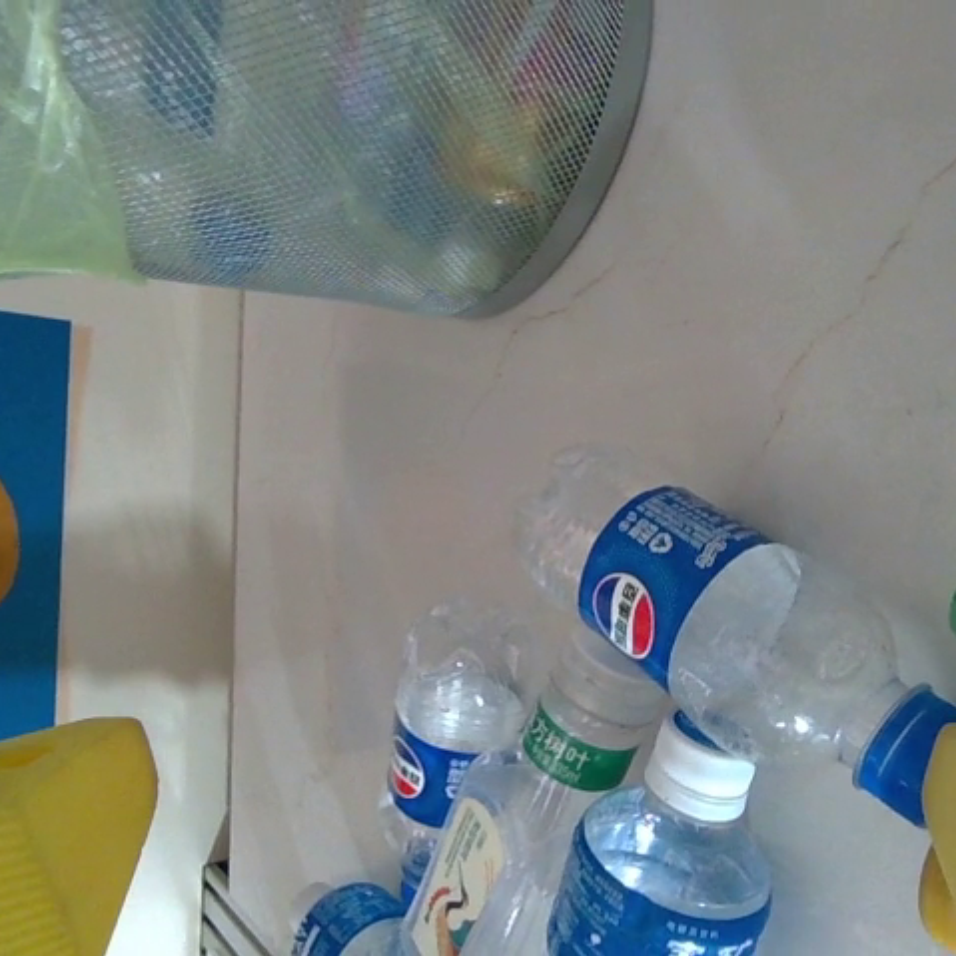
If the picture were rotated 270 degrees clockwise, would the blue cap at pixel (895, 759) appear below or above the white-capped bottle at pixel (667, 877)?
Above.

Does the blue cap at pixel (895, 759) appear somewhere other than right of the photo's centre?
No.

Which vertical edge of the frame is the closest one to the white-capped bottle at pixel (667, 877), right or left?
Right.

